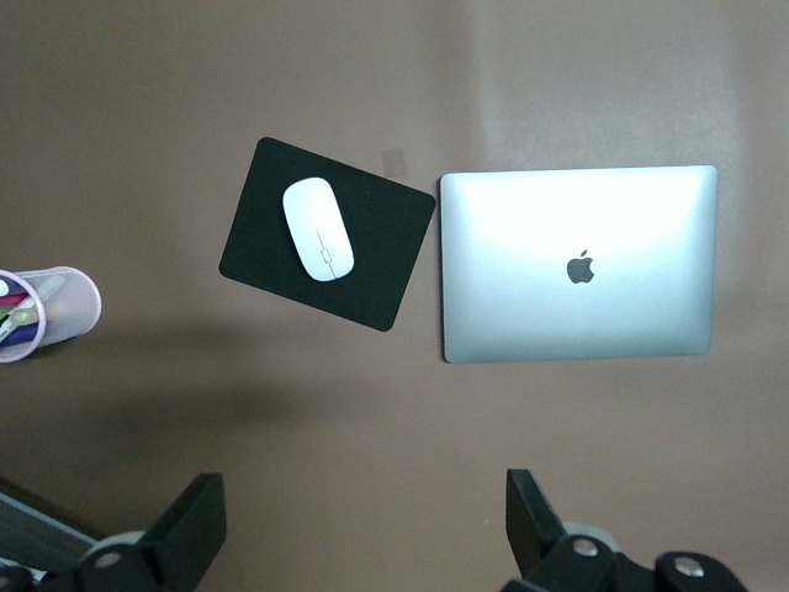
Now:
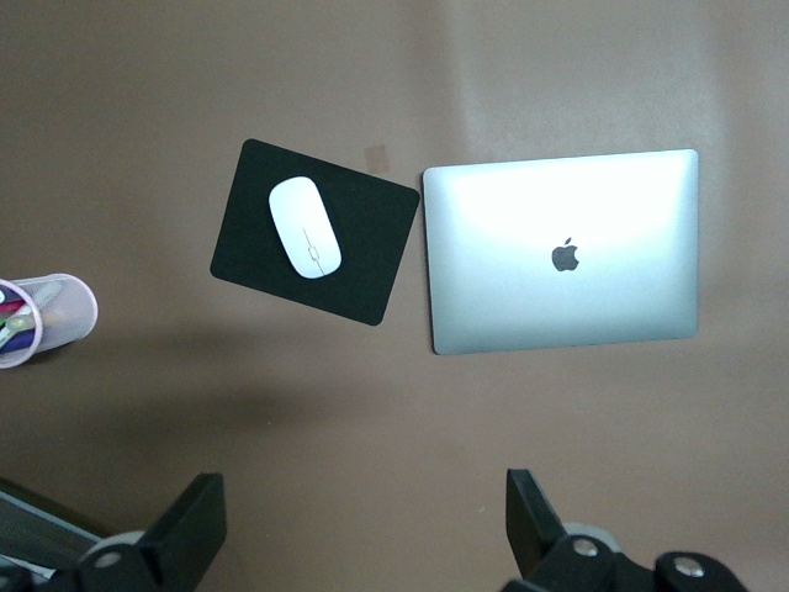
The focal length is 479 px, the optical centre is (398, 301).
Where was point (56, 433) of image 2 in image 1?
[52, 430]
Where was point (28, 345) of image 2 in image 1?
[31, 339]
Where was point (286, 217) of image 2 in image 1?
[300, 218]
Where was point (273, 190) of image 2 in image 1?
[287, 190]
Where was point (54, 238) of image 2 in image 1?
[60, 230]
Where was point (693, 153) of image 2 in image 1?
[712, 169]
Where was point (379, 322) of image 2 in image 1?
[389, 328]
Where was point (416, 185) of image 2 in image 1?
[432, 191]
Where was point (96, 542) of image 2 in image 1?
[92, 543]
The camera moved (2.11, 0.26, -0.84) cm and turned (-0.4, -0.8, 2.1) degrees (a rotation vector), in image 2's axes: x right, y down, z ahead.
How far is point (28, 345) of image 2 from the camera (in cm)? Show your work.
In image 1: (31, 339)
Lens distortion: small
With the camera's turn undone = (31, 339) rotated by (0.4, 0.8, -2.1) degrees = (43, 348)
Parallax in x = 43 - 28 = 15 px
Pixels from centre = 43 - 398 = -355 px
Depth = (focal length · move right - pixels from centre · move ahead) / parallax = (479 · 2.11 - (-355) · (-0.84)) / 15 = (1010.69 - 298.2) / 15 = 712.49 / 15 = 47.5 cm
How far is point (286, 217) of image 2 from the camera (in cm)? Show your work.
In image 1: (300, 218)
Lens distortion: small
With the camera's turn undone = (300, 218) rotated by (0.4, 0.8, -2.1) degrees = (304, 218)
Parallax in x = 304 - 286 = 18 px
Pixels from centre = 304 - 398 = -94 px
Depth = (focal length · move right - pixels from centre · move ahead) / parallax = (479 · 2.11 - (-94) · (-0.84)) / 18 = (1010.69 - 78.96) / 18 = 931.73 / 18 = 51.8 cm
